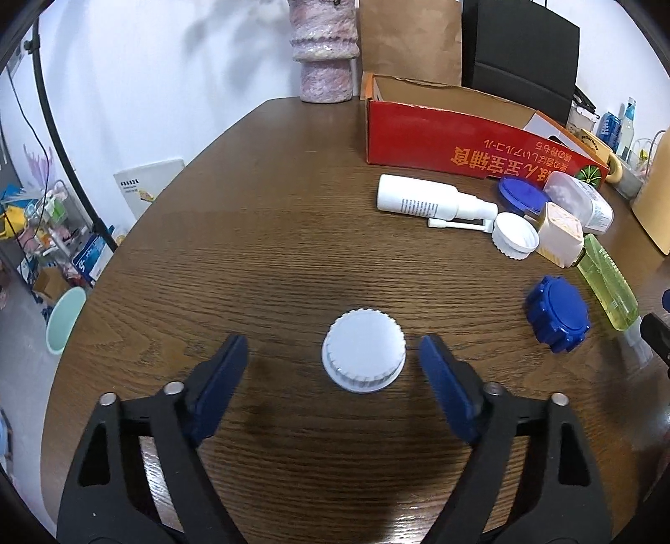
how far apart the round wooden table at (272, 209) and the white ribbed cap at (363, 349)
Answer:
About 142mm apart.
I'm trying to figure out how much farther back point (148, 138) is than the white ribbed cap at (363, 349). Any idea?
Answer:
499mm behind.
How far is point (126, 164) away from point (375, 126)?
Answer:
Around 973mm, point to point.
